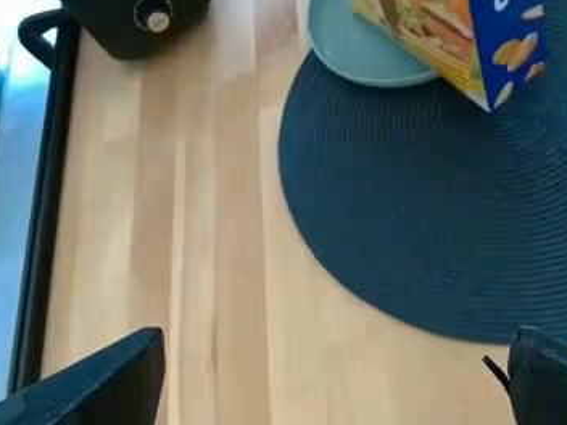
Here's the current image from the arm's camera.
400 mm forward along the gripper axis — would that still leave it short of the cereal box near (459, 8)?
no

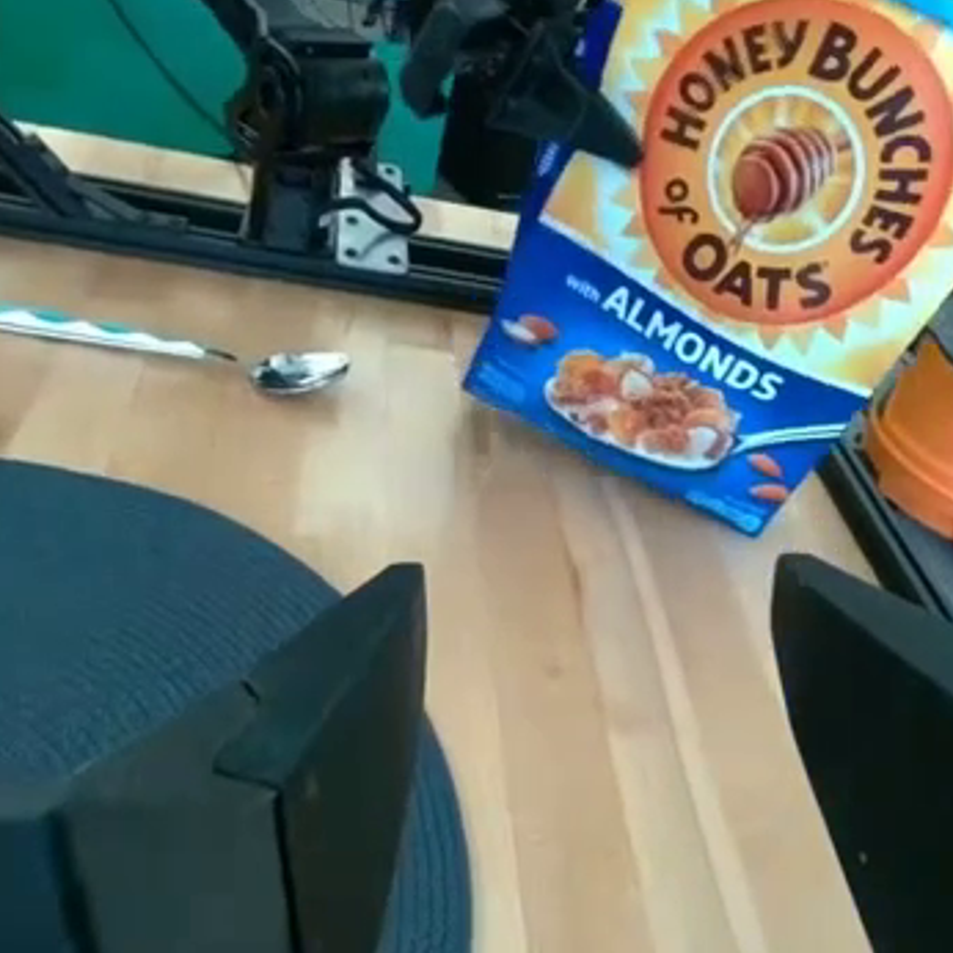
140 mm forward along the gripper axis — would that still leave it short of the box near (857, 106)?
yes

